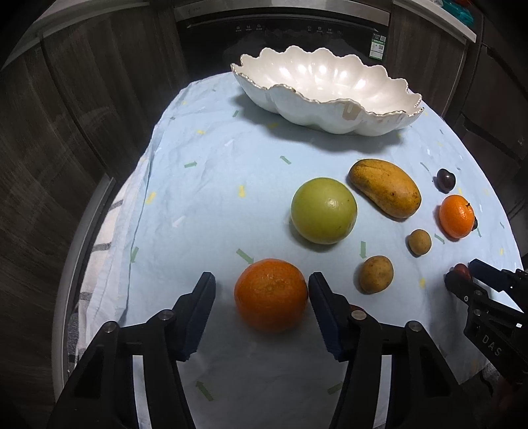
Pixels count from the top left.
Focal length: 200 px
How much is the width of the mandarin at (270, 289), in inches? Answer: 1.6 in.
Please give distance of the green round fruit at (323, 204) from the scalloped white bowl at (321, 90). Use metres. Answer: 0.285 m.
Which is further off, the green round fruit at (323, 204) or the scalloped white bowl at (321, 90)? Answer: The scalloped white bowl.
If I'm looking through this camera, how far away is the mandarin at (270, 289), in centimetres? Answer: 10.5 cm.
